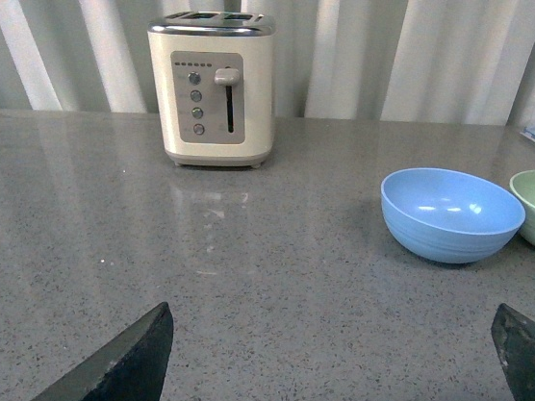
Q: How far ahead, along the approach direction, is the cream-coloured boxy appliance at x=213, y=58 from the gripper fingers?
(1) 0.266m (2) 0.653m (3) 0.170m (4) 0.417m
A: 4
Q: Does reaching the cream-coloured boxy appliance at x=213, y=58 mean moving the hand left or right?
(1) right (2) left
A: 2
